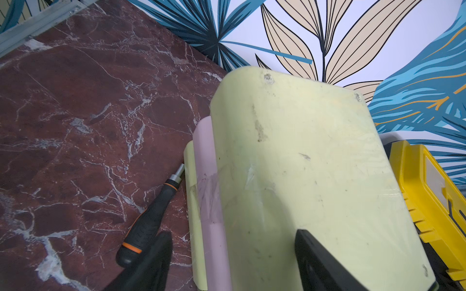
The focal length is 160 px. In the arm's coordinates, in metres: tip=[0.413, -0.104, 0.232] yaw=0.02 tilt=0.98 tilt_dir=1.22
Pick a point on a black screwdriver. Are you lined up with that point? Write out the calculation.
Black screwdriver: at (151, 221)
Spot straight below the gripper: (223, 235)
Gap right in the picture ≈ -0.033 m
Gap up in the picture ≈ 0.008 m
Picture right, in the arm's axes = (cos(yaw), sin(yaw)) = (cos(0.02), sin(0.02)) = (1.000, 0.020)
Picture up, in the arm's axes = (-sin(yaw), cos(yaw)) = (-0.020, 1.000)
Move = gap right · picture right + gap up · picture up = -0.033 · (1.000, 0.020) + 0.008 · (-0.020, 1.000) = (-0.033, 0.007) m
Target = tip + move = (0.413, -0.104) + (-0.033, 0.007) = (0.380, -0.097) m
Distance to move = √((-0.033)² + 0.007²) = 0.034 m
Lined up (within 0.02 m)? 0.034 ≥ 0.02, so no
